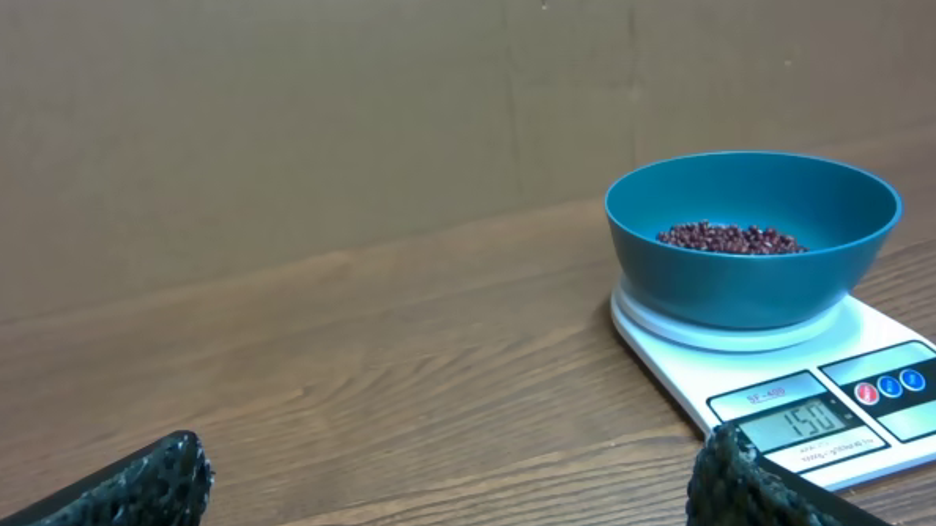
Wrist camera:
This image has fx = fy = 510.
What is the depth value of the white scale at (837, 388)?
[A] 15.5 cm [B] 28.6 cm
B
What is the depth gap between the gripper fingertips and the display, along the approach direction only?
[A] 14.3 cm [B] 22.8 cm [C] 8.9 cm [D] 5.6 cm
A
Figure out whether the blue bowl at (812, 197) lies left or right of the hand.
[A] left [B] right
B
